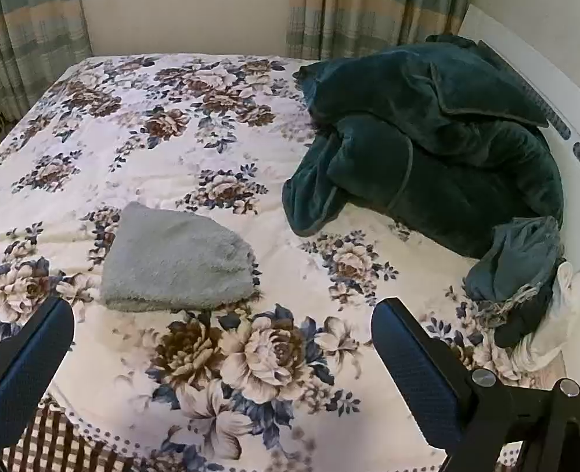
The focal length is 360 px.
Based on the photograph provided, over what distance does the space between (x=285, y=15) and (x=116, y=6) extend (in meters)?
0.95

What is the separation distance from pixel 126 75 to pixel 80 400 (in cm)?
143.5

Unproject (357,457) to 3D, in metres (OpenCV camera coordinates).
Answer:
(0.157, 0.451, 0.627)

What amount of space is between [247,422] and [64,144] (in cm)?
112.8

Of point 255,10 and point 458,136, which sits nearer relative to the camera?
point 458,136

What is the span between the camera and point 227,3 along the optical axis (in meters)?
1.57

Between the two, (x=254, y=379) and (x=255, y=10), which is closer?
(x=254, y=379)

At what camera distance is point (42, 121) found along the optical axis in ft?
3.90

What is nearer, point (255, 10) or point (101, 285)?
point (101, 285)

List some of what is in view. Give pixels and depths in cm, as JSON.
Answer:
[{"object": "blue-grey garment", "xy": [514, 261], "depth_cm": 84.2}, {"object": "dark green plush blanket", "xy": [427, 146], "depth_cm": 94.6}]

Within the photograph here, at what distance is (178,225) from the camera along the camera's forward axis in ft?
2.79

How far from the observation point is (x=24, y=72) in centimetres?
163.4

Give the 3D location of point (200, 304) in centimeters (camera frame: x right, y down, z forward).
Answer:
(-19.2, 15.4, 76.1)

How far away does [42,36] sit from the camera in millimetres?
1480

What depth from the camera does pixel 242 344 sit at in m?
0.77

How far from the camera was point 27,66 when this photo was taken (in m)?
1.62

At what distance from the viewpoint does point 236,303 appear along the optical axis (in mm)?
825

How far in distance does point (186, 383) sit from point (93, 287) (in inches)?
13.08
